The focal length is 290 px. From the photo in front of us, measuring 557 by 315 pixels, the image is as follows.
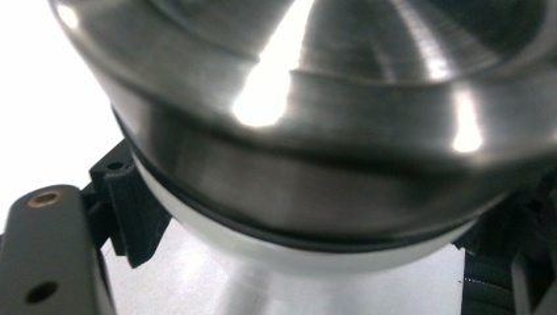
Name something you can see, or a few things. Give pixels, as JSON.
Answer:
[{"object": "lid", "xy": [315, 112]}]

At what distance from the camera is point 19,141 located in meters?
0.21

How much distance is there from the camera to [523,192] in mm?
73

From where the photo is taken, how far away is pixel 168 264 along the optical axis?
16.8 cm

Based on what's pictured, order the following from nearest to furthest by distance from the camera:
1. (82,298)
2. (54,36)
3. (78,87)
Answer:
(82,298), (78,87), (54,36)

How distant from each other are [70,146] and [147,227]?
17.2 centimetres

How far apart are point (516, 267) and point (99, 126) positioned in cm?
25.0

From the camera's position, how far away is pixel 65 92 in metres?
0.23

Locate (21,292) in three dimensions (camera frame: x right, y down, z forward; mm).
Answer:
(-42, 22, 47)

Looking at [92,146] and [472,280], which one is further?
[92,146]

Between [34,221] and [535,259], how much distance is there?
0.368ft

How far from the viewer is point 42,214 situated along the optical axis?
0.205 feet

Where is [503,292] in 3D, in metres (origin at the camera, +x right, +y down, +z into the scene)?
(0.129, 0.077, 0.162)

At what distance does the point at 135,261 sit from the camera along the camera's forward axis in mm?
81

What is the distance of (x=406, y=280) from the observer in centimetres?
16.9

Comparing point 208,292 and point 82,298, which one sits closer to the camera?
point 82,298

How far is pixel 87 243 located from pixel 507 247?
0.330 feet

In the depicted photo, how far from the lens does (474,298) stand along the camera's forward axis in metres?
0.16
